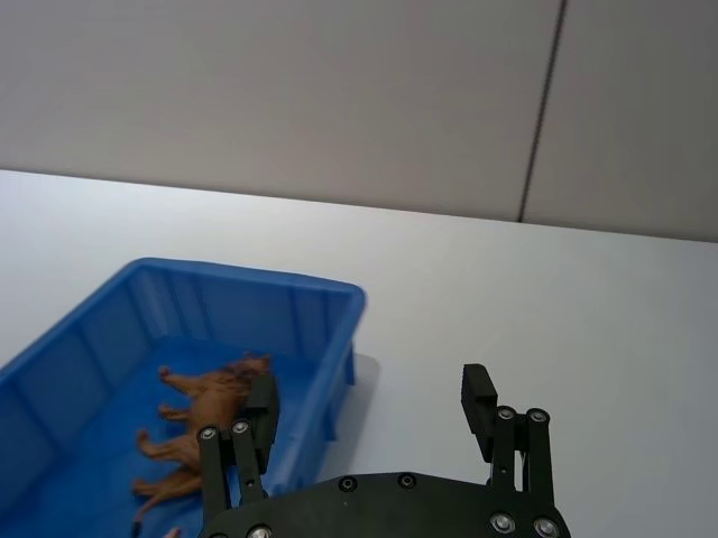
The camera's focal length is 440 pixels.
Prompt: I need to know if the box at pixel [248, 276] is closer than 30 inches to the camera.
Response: Yes

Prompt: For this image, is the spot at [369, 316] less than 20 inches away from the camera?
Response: Yes

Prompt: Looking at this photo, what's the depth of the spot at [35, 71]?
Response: Estimated at 21.2 inches.

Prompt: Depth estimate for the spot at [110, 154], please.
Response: It's about 23.2 inches away.

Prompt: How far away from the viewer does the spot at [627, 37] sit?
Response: Approximately 14.8 inches.

